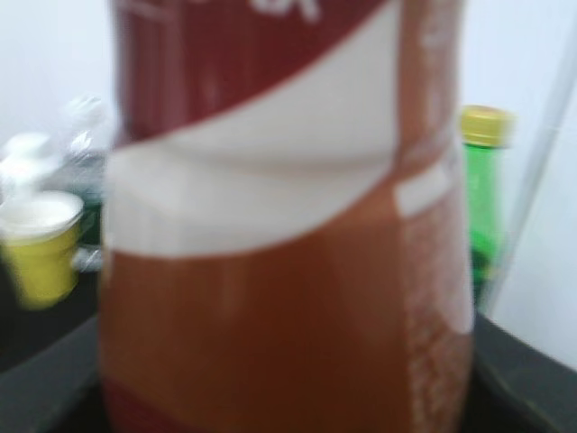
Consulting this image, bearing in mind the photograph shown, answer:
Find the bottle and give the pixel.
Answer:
(289,297)

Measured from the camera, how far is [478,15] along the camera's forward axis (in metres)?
0.493
